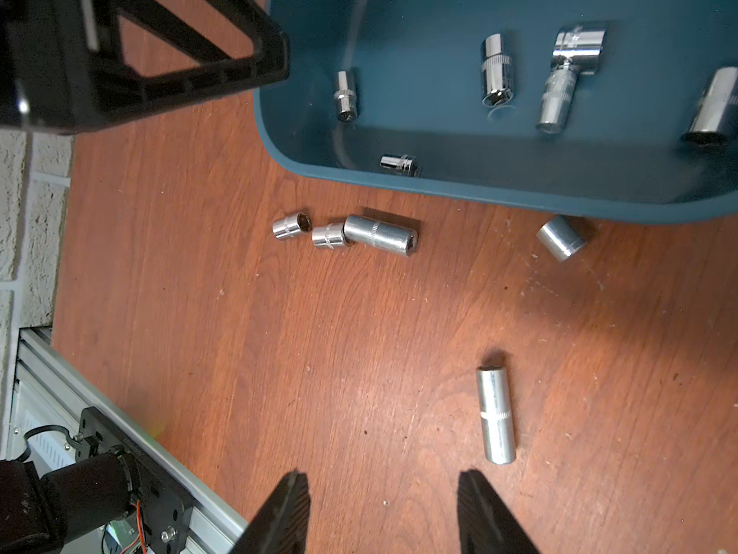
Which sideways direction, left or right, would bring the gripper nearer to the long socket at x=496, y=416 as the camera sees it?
right
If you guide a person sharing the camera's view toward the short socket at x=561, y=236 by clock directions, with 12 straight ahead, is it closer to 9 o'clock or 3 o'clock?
3 o'clock
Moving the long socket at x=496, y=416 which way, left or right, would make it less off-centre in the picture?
left
